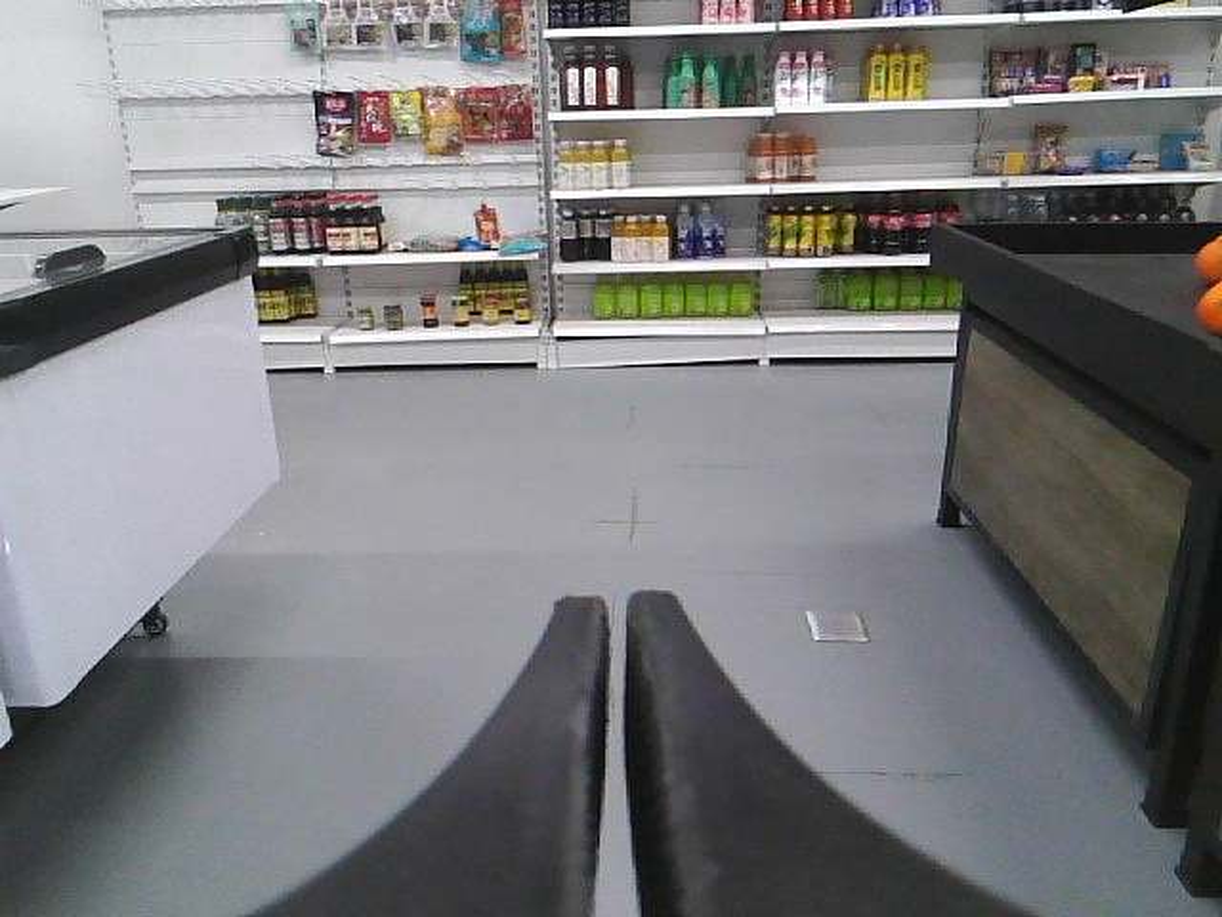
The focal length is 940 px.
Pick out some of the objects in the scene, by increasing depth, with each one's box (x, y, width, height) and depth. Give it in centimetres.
1. white chest freezer: [0, 231, 279, 476]; 141.1 cm
2. black produce stand: [932, 224, 290, 601]; 160.5 cm
3. yellow bottle: [886, 44, 21, 57]; 369.5 cm
4. white bottle: [773, 52, 19, 57]; 370.3 cm
5. yellow bottle: [903, 46, 27, 55]; 371.5 cm
6. yellow bottle: [863, 44, 25, 57]; 372.0 cm
7. white bottle: [808, 50, 23, 55]; 372.6 cm
8. white bottle: [789, 50, 22, 57]; 373.2 cm
9. orange jar: [747, 134, 28, 49]; 384.9 cm
10. green bottle: [720, 53, 21, 54]; 385.9 cm
11. white store shelf: [328, 321, 214, 48]; 393.7 cm
12. snack bag: [422, 86, 44, 71]; 400.3 cm

